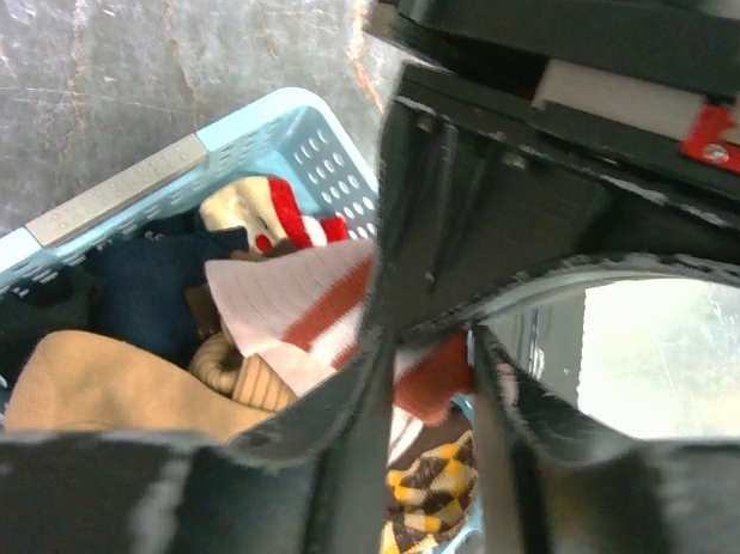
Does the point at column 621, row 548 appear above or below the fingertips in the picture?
In the picture, the point at column 621, row 548 is below the fingertips.
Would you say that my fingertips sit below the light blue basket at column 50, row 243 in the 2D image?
Yes.
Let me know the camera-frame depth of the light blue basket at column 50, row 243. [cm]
I'd say 21.6 cm.
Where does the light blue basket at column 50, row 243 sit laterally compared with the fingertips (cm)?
Close to 16.1 cm to the left.
